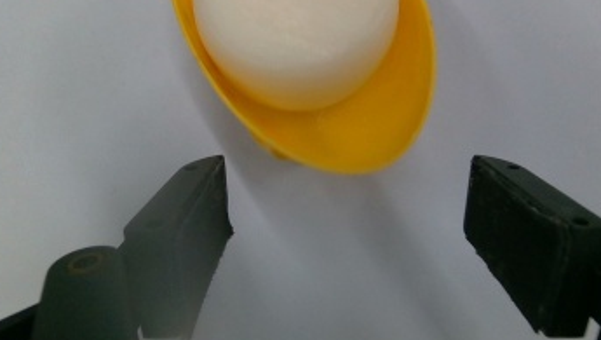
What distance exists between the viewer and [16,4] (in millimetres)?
192

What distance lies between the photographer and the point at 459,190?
0.157 meters

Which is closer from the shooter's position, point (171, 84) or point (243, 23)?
point (243, 23)

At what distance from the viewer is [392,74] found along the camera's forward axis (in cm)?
12.9

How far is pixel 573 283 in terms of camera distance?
0.221 feet

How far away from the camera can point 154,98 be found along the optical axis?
0.577 ft

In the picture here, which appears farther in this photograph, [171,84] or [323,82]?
[171,84]

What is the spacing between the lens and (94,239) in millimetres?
166

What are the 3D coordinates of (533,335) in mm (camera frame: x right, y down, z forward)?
(91, 64, 145)

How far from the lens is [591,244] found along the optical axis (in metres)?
0.065

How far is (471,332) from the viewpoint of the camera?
0.484ft

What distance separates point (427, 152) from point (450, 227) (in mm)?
33

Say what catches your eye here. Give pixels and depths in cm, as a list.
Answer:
- bowl (373, 122): 12.7 cm

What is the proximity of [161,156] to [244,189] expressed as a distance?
41 mm

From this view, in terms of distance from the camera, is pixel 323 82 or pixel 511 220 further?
pixel 323 82

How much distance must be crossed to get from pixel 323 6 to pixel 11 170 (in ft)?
0.521

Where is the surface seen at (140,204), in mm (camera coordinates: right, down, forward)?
(-69, 15, 167)

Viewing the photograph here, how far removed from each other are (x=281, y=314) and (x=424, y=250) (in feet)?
0.208
